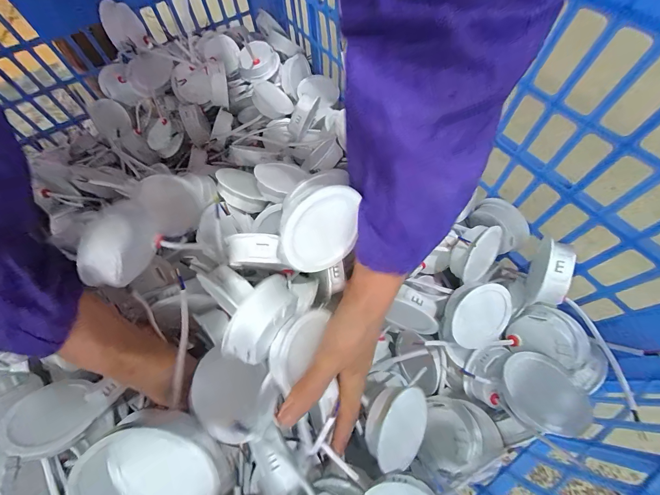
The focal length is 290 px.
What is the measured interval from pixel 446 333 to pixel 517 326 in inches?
2.98

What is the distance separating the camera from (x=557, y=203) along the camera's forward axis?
0.279 meters

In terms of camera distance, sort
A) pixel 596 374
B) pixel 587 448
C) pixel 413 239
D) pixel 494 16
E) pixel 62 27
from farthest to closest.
pixel 62 27 > pixel 596 374 > pixel 587 448 > pixel 413 239 > pixel 494 16

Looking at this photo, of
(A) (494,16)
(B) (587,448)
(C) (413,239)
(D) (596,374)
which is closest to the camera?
(A) (494,16)

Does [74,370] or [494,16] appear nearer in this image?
[494,16]

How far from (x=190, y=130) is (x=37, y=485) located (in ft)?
1.489

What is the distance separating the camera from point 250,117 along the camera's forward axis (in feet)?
1.789

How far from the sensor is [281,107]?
49.6cm

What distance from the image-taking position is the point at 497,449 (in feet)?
0.917

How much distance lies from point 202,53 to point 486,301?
547 millimetres

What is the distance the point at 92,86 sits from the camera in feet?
1.693

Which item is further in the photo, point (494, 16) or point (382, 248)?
point (382, 248)

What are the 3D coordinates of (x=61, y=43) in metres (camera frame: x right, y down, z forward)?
(-0.416, -0.316, 0.446)

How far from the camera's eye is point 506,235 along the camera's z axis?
0.324 metres

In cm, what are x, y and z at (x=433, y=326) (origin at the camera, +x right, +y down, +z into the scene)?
(9.9, 7.5, 27.5)

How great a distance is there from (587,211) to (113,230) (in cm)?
39.3

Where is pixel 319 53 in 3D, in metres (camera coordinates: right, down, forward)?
(-0.018, -0.343, 0.511)

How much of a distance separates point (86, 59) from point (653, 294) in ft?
2.603

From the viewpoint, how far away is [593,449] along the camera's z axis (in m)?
0.227

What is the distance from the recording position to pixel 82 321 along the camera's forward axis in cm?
20.8

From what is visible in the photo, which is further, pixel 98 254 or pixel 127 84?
pixel 127 84

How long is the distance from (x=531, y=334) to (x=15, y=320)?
42.3 cm

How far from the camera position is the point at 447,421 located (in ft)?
0.954
